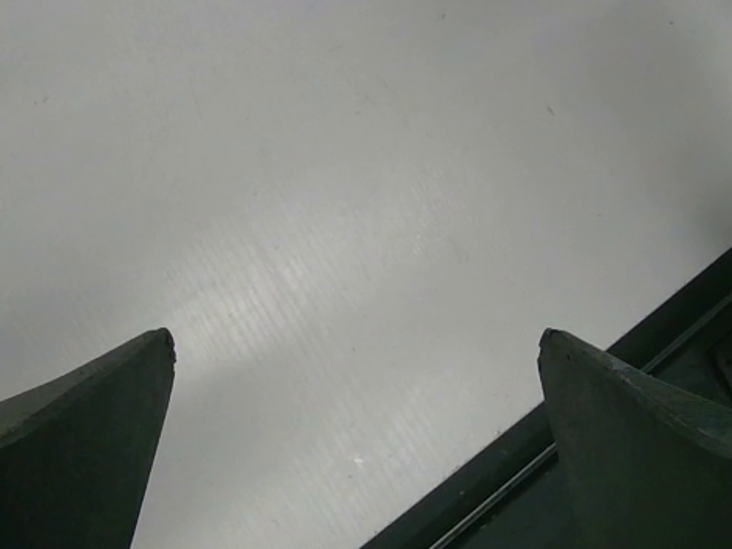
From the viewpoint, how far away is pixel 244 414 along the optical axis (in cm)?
33.8

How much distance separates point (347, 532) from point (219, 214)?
0.645ft

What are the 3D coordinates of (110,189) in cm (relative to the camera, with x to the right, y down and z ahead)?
(-13.7, -4.5, 32.5)

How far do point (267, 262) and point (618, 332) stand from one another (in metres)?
0.26

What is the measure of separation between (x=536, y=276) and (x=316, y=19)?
0.22 metres

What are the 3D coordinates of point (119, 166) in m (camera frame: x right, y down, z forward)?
(-0.133, -0.058, 0.328)

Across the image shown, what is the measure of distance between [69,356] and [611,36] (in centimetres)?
43.8

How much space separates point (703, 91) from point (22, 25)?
1.618 feet

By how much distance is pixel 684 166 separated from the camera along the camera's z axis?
0.48 metres

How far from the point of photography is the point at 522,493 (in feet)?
1.30

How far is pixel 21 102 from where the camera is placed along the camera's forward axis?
0.31 meters

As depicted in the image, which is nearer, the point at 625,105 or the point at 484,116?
the point at 484,116

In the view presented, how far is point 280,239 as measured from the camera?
35.6 centimetres

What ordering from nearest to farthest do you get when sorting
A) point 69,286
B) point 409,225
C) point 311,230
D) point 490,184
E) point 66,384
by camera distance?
point 66,384, point 69,286, point 311,230, point 409,225, point 490,184

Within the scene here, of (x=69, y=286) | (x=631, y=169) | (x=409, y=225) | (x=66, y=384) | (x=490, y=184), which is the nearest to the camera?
(x=66, y=384)

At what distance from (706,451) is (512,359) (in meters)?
0.33

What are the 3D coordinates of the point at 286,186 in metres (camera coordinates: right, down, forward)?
(-0.047, -0.052, 0.361)

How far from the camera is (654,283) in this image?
458 mm

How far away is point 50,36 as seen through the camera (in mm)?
323

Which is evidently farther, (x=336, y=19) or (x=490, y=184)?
(x=490, y=184)

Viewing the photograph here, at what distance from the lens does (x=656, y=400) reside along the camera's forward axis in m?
0.10

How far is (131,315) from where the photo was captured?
0.32m

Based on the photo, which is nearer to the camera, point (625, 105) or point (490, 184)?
point (490, 184)
